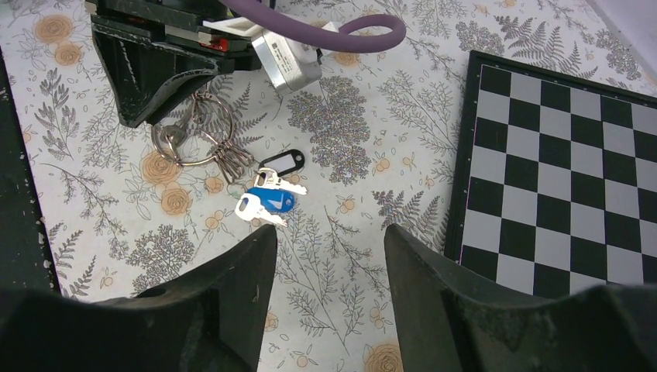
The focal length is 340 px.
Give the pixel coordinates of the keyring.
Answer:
(230, 128)

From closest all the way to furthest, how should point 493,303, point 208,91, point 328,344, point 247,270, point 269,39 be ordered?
1. point 493,303
2. point 247,270
3. point 269,39
4. point 328,344
5. point 208,91

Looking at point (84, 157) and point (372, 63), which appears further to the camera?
point (372, 63)

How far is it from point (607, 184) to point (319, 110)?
0.315m

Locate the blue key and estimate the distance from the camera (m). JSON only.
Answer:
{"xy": [267, 203], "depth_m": 0.321}

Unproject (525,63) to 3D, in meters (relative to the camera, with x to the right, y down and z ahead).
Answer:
(0.227, -0.148, 0.389)

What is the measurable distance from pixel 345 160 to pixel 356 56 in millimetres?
135

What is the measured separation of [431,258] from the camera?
0.336ft

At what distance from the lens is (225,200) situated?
0.331m

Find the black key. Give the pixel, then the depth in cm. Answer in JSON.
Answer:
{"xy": [280, 164], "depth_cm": 34.5}

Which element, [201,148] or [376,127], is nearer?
[201,148]

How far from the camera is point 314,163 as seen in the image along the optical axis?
0.350 m

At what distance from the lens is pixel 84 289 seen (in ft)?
0.968

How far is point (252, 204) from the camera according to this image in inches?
12.64

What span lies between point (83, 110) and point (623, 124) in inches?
23.21

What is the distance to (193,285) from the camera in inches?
3.18

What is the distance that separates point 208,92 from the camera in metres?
0.365

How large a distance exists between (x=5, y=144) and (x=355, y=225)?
1.166ft

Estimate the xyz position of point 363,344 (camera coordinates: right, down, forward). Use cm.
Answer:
(2.9, 13.9, 30.1)

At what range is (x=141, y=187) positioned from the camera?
0.327 m
